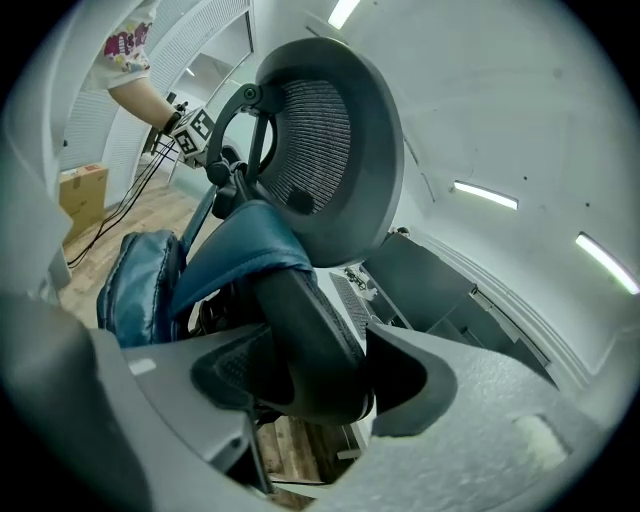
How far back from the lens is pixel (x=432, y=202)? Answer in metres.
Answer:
Approximately 3.48m.
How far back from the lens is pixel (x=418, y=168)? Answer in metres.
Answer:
Approximately 2.90m.
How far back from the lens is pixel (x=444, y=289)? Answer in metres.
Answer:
Approximately 0.50m.
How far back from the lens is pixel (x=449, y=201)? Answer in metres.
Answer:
Approximately 3.09m.
